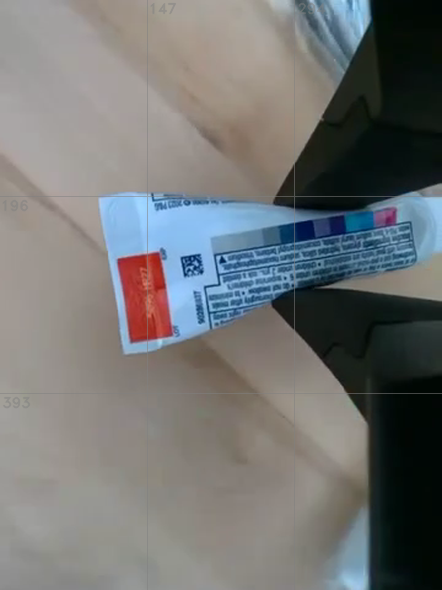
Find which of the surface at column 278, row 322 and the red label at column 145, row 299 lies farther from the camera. surface at column 278, row 322
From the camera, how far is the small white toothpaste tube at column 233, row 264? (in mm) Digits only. 90
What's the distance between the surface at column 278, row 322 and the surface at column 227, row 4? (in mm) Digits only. 106
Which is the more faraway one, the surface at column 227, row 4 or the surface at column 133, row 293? surface at column 227, row 4
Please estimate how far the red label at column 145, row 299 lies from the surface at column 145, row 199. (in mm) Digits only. 22
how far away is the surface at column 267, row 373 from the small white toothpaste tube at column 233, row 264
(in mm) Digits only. 44
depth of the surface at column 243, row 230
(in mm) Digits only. 91
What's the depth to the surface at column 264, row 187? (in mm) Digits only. 126
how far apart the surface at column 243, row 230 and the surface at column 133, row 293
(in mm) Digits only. 29
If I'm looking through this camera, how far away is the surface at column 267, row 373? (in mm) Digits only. 120
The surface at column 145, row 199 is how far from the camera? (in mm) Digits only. 88
